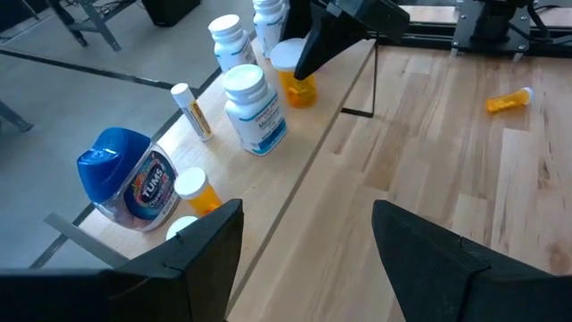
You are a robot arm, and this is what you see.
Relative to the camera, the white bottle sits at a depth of 27.8 centimetres.
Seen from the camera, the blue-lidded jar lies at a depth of 23.4 centimetres.
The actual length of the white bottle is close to 9.1 centimetres.
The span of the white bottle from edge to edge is 5.4 centimetres.
